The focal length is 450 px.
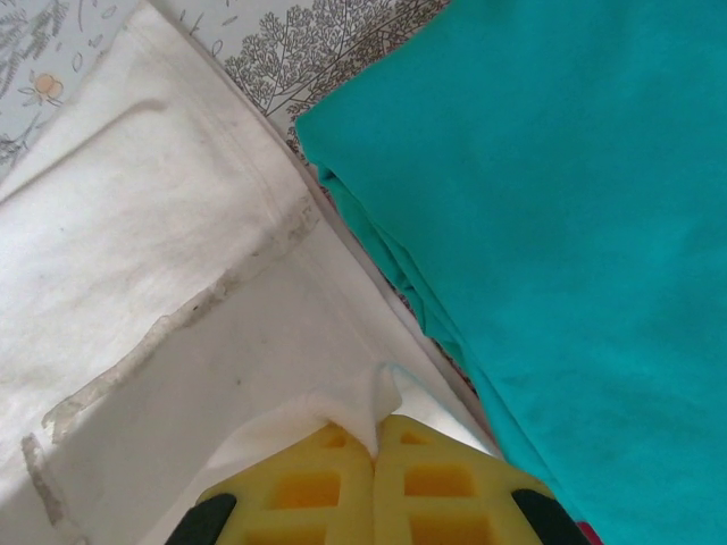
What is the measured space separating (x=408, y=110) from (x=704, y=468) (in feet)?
0.45

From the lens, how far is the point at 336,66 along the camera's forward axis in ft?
0.68

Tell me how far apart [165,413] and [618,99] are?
0.21m

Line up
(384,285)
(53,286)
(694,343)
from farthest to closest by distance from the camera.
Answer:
1. (53,286)
2. (384,285)
3. (694,343)

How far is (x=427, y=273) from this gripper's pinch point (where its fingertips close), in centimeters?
5.6

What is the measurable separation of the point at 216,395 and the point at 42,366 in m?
0.09

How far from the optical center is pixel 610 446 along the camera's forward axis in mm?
132

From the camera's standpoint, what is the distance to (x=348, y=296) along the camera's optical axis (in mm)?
195

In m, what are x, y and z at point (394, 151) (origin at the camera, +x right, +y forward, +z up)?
(0.008, 0.132, 0.036)

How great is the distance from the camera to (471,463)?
0.232 feet

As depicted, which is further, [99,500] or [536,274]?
[99,500]

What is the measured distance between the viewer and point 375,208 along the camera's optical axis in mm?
133

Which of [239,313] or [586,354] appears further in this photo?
[239,313]

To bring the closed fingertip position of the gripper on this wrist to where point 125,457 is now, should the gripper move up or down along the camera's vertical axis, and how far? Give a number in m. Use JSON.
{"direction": "down", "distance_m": 0.050}

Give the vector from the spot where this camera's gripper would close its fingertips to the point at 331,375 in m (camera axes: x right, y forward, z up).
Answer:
(-0.017, 0.098, -0.009)

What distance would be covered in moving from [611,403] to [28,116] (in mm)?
297

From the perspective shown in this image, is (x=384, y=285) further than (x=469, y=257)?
Yes

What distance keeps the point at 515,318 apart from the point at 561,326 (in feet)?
0.04

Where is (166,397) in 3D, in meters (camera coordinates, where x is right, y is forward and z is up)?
(-0.092, 0.202, -0.058)

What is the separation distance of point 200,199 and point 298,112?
0.06 metres

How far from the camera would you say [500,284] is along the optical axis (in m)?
0.13

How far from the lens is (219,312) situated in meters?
0.20

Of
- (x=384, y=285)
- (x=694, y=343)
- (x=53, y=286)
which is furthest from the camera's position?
(x=53, y=286)

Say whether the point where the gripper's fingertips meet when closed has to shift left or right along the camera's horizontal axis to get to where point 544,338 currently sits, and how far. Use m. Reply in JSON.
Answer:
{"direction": "right", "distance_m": 0.052}

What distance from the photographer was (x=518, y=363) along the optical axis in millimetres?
132

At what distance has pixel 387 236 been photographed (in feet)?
0.46

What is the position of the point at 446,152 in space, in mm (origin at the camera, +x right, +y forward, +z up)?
(24, 131, 35)
